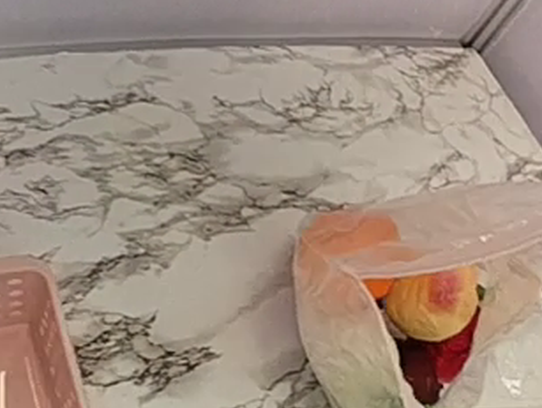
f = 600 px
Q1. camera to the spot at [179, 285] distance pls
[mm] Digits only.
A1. 463

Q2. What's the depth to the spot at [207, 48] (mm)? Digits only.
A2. 622

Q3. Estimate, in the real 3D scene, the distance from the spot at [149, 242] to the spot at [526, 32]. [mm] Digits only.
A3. 646

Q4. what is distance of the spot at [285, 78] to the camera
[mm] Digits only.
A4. 643

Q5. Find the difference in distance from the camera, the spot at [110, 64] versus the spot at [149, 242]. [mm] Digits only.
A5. 86

